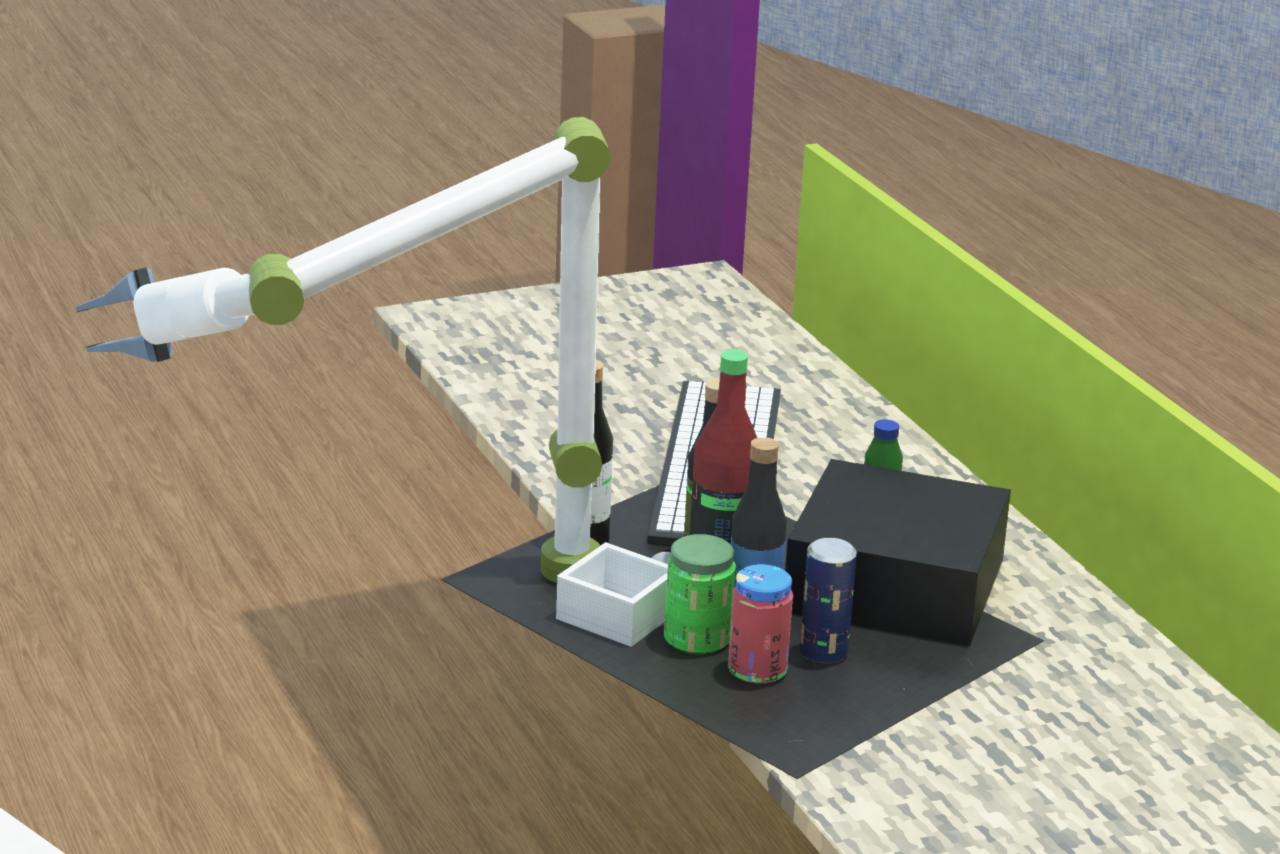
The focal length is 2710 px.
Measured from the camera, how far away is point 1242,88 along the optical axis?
6.000 meters

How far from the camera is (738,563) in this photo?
297.3 centimetres

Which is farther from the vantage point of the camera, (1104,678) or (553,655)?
(553,655)

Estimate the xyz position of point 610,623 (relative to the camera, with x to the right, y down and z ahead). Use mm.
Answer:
(-33, 217, 2991)

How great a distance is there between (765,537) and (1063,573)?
43.1 cm

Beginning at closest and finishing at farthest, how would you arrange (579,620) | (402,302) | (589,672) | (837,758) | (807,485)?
(837,758) < (579,620) < (807,485) < (589,672) < (402,302)

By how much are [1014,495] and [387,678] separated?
3.508 ft

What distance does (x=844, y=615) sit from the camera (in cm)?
294.4

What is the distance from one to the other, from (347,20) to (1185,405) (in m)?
2.777

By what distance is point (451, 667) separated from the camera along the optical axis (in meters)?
4.146

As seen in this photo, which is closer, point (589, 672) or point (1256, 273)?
point (589, 672)

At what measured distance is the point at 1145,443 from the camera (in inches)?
128.70

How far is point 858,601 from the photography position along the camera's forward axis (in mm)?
3035

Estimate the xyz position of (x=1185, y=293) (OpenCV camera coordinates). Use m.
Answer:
(1.126, -0.275, 5.588)

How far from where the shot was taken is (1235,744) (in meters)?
2.861

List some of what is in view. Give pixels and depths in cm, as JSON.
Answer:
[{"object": "bin", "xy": [613, 594], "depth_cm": 297.7}, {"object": "jar", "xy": [699, 594], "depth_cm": 293.7}]

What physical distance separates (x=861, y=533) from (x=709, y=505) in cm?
17.8

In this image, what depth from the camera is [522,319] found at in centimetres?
377.1
